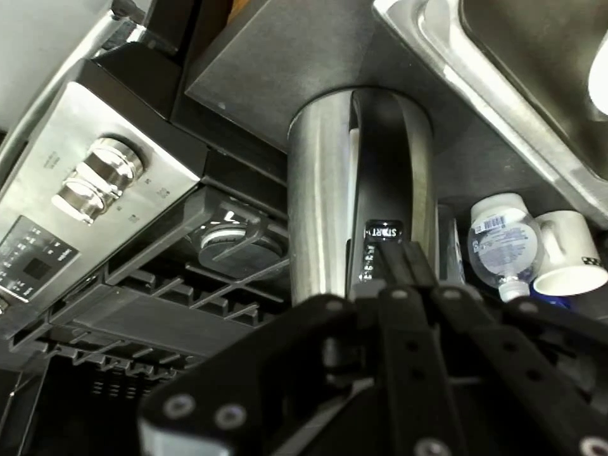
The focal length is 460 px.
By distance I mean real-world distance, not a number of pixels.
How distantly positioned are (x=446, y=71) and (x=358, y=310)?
0.347 m

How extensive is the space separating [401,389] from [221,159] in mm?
414

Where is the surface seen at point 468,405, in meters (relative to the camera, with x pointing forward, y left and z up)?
(0.088, -0.032, -0.034)

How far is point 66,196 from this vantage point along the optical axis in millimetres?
471

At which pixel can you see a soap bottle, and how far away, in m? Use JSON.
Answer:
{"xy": [504, 243], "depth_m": 0.549}

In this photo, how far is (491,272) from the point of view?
559 millimetres

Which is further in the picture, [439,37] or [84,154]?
[84,154]

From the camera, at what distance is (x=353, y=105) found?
0.421 metres

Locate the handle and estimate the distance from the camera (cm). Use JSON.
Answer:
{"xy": [383, 152], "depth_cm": 31.2}

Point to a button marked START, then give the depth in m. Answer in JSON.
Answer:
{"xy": [384, 230], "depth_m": 0.302}

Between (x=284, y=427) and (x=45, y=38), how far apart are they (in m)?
1.755

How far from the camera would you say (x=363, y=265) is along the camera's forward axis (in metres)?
0.309

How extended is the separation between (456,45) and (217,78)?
21.6 cm

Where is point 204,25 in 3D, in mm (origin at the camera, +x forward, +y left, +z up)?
(533, 113, 231)

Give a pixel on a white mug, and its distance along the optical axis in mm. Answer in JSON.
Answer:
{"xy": [570, 253], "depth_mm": 558}

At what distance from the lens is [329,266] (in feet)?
1.258

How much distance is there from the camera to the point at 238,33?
1.311 ft

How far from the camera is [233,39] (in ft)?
1.326

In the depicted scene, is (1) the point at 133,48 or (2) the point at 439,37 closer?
(2) the point at 439,37

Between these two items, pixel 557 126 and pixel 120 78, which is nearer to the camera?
pixel 120 78

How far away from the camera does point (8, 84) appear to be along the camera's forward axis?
5.580ft
